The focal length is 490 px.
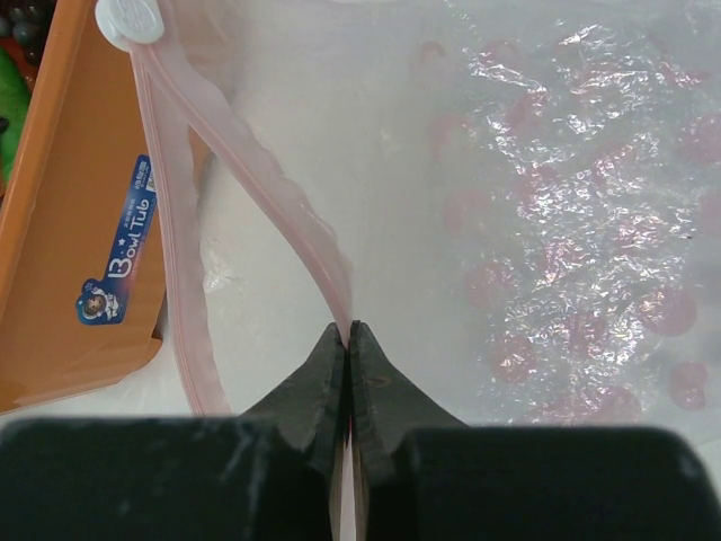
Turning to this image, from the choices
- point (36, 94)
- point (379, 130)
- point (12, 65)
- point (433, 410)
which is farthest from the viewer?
point (12, 65)

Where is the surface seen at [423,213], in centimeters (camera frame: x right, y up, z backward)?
(4.3, 4.1, -34.4)

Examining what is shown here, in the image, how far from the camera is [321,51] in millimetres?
385

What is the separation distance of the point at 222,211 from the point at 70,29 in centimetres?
17.5

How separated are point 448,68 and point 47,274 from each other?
29.5 cm

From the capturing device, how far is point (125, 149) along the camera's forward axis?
0.31 meters

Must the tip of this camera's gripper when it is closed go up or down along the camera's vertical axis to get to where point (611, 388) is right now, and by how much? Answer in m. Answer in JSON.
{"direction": "down", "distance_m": 0.052}

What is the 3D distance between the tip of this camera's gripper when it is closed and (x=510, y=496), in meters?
0.12

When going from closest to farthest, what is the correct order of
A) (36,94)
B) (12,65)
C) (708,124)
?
(36,94), (708,124), (12,65)

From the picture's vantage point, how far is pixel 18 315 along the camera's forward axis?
0.27 metres

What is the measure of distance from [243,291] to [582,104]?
27.6 cm

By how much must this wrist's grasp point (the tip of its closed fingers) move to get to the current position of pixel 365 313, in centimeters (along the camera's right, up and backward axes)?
(0.8, -1.2, -19.7)

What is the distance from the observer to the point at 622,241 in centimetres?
29.4

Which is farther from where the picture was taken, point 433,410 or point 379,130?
point 379,130

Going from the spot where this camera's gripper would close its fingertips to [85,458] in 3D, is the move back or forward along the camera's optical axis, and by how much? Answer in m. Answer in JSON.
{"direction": "back", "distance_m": 0.119}

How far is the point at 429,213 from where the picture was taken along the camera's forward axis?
342 millimetres

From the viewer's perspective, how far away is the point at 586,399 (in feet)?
0.96

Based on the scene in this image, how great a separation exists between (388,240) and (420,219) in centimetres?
2.8

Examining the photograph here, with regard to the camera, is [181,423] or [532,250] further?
[532,250]

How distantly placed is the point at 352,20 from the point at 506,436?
40.1cm

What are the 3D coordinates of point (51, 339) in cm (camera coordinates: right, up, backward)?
(-19.6, -4.4, -29.7)

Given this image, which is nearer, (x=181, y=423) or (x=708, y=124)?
(x=181, y=423)

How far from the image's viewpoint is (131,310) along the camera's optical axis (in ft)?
1.18

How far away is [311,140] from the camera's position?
383 mm

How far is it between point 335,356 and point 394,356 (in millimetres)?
229

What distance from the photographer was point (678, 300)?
280 mm

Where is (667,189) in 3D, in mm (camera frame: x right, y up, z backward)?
(183, 48, -289)
